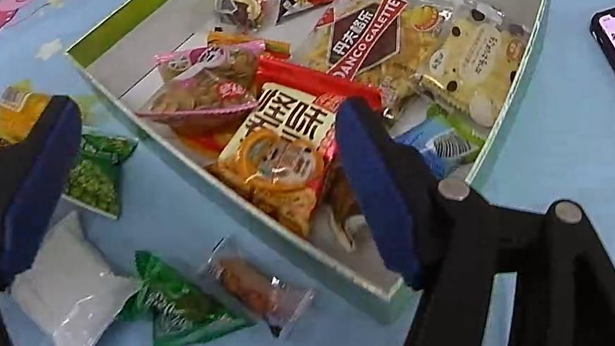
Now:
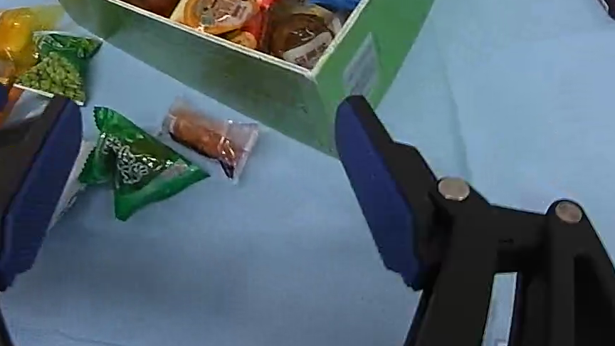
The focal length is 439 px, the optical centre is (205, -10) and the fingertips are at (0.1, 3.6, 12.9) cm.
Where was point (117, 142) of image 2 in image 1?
[162, 299]
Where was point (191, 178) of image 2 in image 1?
[236, 327]
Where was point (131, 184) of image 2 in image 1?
[173, 334]
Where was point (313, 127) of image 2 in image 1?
[372, 307]
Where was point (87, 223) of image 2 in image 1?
out of view
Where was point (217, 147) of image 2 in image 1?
[267, 305]
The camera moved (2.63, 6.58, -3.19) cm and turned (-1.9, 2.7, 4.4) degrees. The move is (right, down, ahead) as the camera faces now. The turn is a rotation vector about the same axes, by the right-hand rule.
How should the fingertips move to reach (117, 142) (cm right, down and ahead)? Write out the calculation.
Match in image 1: (162, 299)
Lens distortion: too large to triangulate
Depth by eye ~ 20.8 cm
Right of the camera ~ -4.4 cm
Down from the camera ~ 7.6 cm
Offset = (right, down, depth) - fingertips = (-4.4, 7.6, 20.8) - (0.1, 3.6, 12.9) = (-4.5, 4.0, 7.9) cm
Between the fingers? no
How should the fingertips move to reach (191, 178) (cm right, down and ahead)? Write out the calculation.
Match in image 1: (236, 327)
Lens distortion: too large to triangulate
Depth by eye ~ 20.8 cm
Right of the camera ~ -0.7 cm
Down from the camera ~ 9.5 cm
Offset = (right, down, depth) - fingertips = (-0.7, 9.5, 20.8) - (0.1, 3.6, 12.9) = (-0.8, 5.9, 7.9) cm
Between the fingers? no
